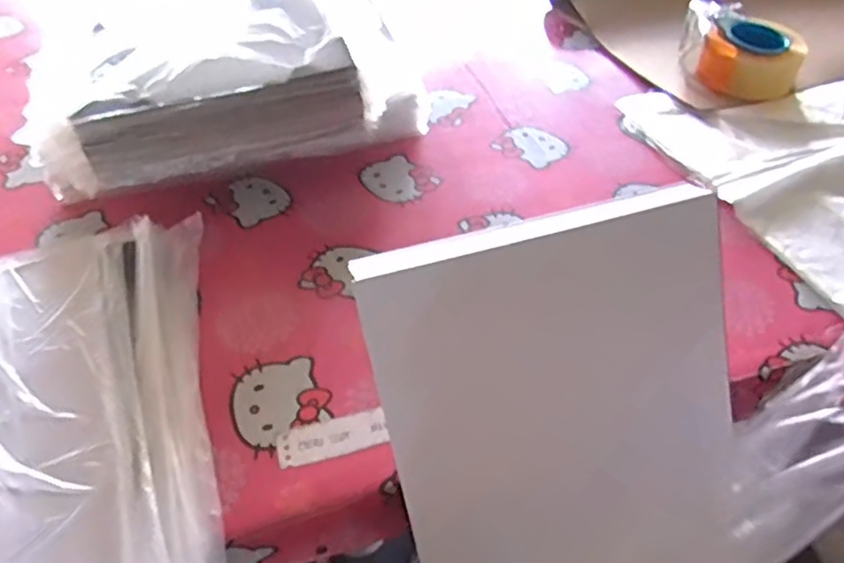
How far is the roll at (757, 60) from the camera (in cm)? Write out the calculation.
Edge pixels: (698, 58), (805, 57)
Physical size ≈ 14.2 cm
Size in pixels = √((805 − 698)² + (58 − 57)²) = 107 px
Focal length ≈ 640 px
Depth = focal length × physical size ÷ size in pixels = 640 × 14.2 ÷ 107 = 84.9 cm
